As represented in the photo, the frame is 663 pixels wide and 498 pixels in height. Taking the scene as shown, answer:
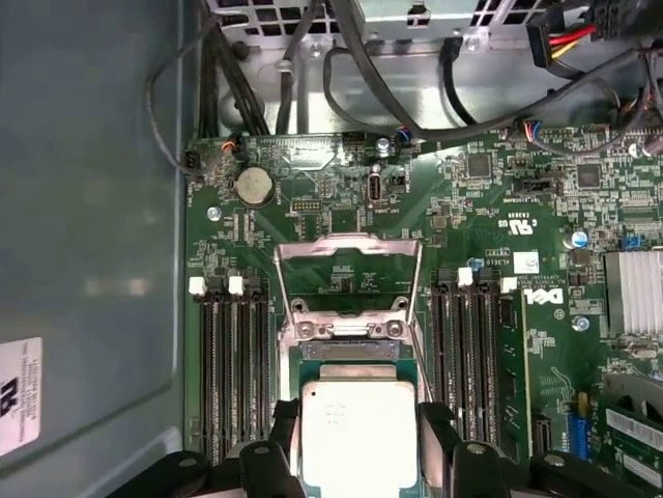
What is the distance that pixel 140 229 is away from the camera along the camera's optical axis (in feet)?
0.61

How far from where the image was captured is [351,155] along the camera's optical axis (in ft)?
0.75

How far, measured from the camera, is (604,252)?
0.705 feet

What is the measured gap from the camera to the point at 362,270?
8.72 inches

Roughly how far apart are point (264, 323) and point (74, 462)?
4.05 inches

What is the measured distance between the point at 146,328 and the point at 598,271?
230 mm

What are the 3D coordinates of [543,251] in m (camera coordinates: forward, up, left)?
(0.217, 0.002, -0.113)

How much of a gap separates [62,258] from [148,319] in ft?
0.21

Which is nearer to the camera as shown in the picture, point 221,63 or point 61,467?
point 61,467

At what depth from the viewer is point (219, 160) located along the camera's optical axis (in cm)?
23.1

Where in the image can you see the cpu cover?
(348, 246)

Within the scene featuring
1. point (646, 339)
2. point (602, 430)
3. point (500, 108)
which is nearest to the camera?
point (602, 430)

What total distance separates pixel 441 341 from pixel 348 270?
6.2 cm

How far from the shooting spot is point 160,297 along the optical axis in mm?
203

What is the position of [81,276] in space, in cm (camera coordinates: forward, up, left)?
(14.4, -0.8, 8.8)

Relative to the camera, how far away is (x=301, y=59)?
24.8 cm

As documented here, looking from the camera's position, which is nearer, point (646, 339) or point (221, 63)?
point (646, 339)

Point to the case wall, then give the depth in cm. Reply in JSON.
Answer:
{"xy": [92, 208], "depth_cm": 15.0}

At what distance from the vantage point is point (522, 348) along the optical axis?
0.18m
